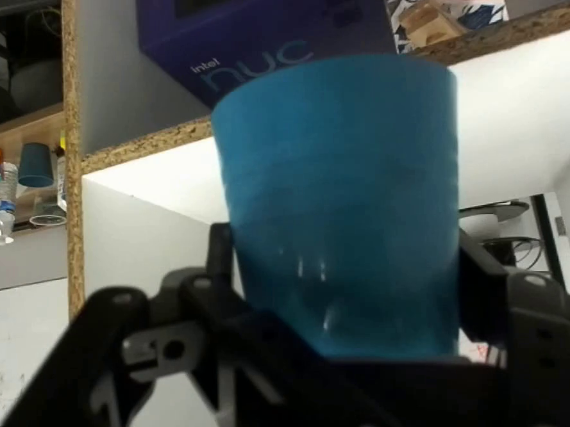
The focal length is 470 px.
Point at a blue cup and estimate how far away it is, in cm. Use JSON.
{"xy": [336, 141], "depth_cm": 12.5}
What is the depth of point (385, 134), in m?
0.13
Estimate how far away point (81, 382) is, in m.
0.09
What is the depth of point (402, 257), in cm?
12.8
